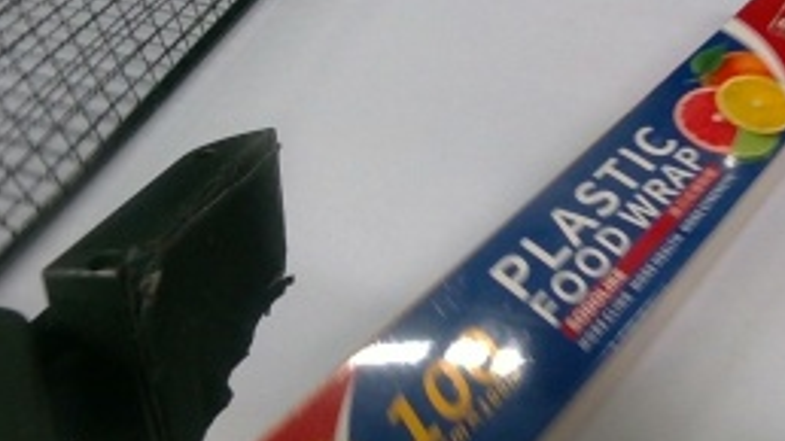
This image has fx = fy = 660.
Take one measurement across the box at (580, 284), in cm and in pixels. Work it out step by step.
Real span ≈ 4.9 cm
Edges: (517, 216), (628, 337)
Apparent span = √((628 − 517)² + (337 − 216)²) = 164 px
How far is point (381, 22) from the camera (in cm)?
36.4
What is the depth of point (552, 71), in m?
0.339
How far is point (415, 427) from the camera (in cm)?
16.6
